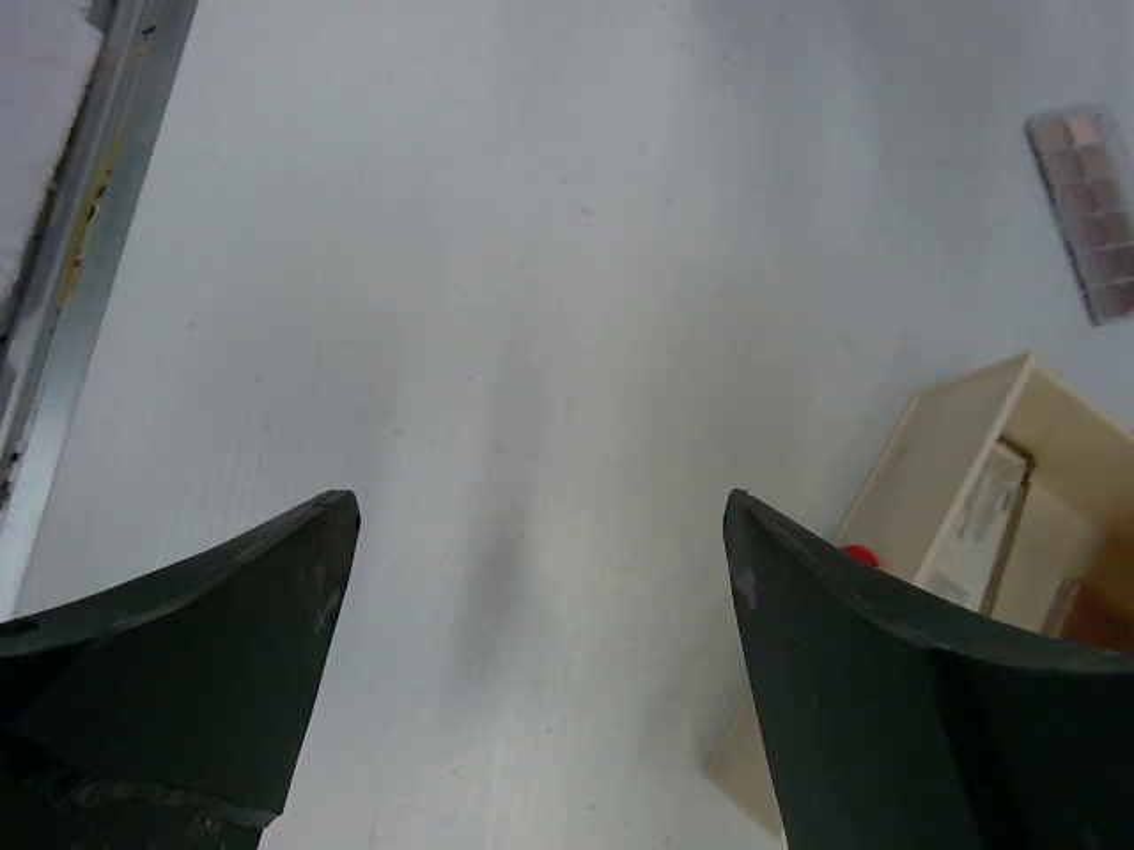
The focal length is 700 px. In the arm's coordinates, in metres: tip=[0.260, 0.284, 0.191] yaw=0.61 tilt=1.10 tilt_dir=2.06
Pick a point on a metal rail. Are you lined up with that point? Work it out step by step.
Metal rail: at (80, 231)
Where the gripper would land if lowered straight down: (462, 545)
Offset right in the image ≈ -0.175 m
Offset up in the image ≈ 0.133 m
Image right, in the arm's axes = (cos(yaw), sin(yaw)) = (cos(0.61), sin(0.61)) = (0.820, 0.573)
Image up, in the arm's axes = (-sin(yaw), cos(yaw)) = (-0.573, 0.820)
Move = offset right × image right + offset up × image up = -0.175 × (0.820, 0.573) + 0.133 × (-0.573, 0.820) = (-0.220, 0.009) m
Target = tip + move = (0.260, 0.284) + (-0.220, 0.009) = (0.040, 0.293) m
Distance to move = √((-0.220)² + 0.009²) = 0.220 m
Lined up (within 0.02 m)? 0.220 ≥ 0.02, so no
